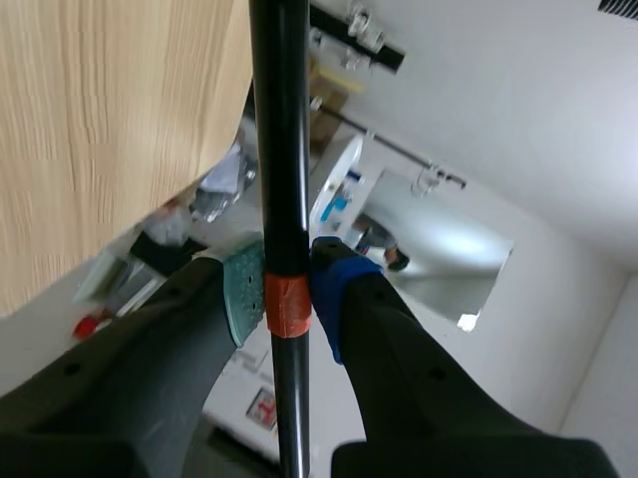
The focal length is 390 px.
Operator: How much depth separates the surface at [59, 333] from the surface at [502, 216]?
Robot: 0.40 metres.
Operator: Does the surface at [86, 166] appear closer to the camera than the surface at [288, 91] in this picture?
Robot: No.
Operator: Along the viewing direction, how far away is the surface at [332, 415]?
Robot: 2.13 metres.
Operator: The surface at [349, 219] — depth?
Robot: 2.26 metres.
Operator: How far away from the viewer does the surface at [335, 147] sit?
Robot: 1.99 metres.
